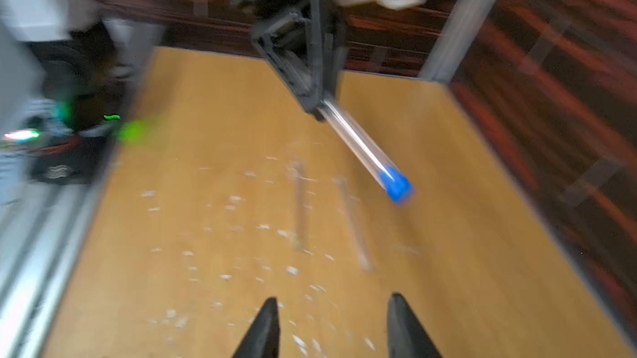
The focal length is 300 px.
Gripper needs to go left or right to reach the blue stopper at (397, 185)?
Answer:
Right
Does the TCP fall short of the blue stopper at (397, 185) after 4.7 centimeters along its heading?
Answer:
Yes
